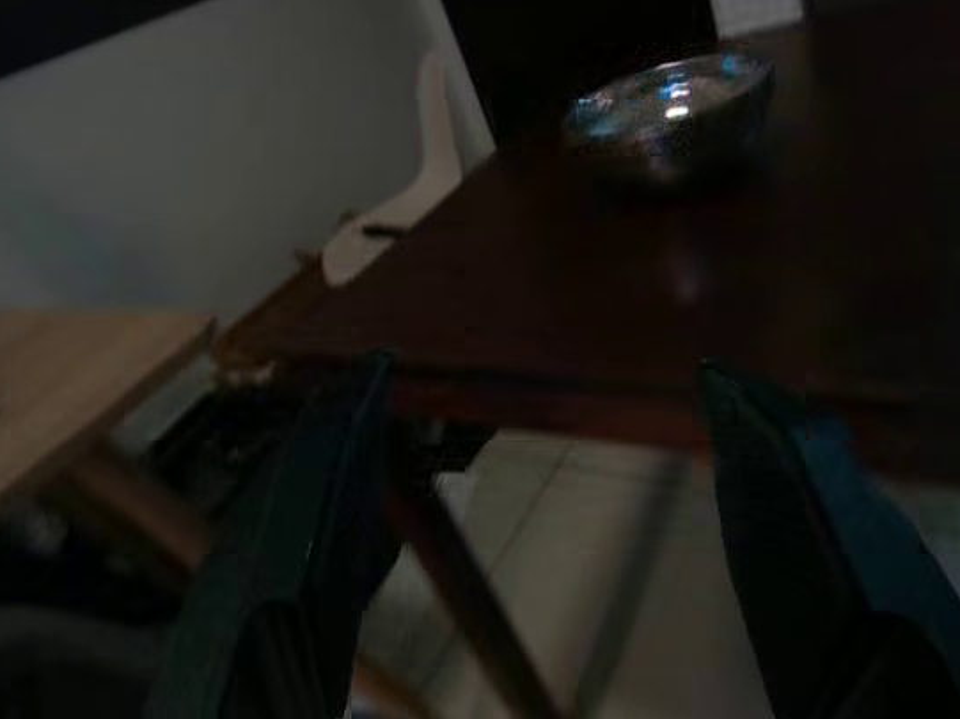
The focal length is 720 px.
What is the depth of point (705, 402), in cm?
11.0
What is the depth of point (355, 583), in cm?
8.3
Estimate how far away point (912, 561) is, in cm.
6.9
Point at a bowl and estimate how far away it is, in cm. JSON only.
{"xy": [684, 137], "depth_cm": 47.7}
